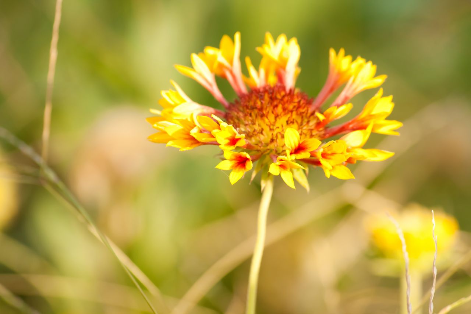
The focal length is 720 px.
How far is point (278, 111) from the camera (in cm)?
18.5
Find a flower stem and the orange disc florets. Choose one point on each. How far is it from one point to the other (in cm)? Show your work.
Flower stem: pixel (259, 247), depth ≈ 15.8 cm
Orange disc florets: pixel (272, 117), depth ≈ 18.2 cm
Gap across the image ≈ 3.0 cm
Depth gap = 18.2 - 15.8 = 2.4 cm
Straight-line distance = sqrt(gap across the image^2 + depth gap^2) = sqrt(3.0^2 + 2.4^2) = 3.8 cm
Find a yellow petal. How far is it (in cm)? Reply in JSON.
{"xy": [379, 155], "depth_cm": 16.8}
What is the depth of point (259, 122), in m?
0.181
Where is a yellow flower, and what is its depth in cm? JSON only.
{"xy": [275, 111], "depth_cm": 18.4}
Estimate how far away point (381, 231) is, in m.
0.239
